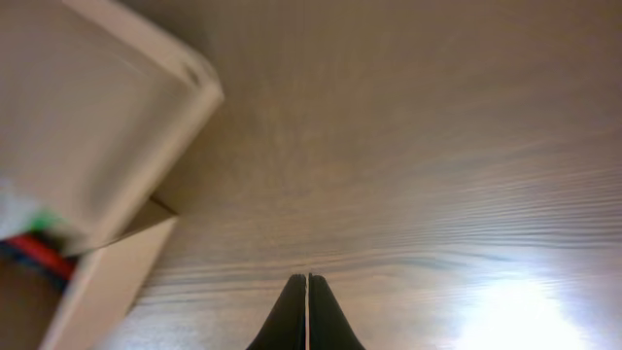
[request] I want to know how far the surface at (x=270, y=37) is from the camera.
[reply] 10.9 inches.
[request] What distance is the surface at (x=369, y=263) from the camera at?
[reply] 11.2 inches.
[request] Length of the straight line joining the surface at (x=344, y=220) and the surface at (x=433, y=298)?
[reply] 4.2 inches.
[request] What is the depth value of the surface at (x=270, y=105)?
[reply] 11.1 inches.
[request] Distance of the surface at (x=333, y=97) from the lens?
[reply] 10.8 inches.
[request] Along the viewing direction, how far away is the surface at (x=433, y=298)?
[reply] 11.0 inches.
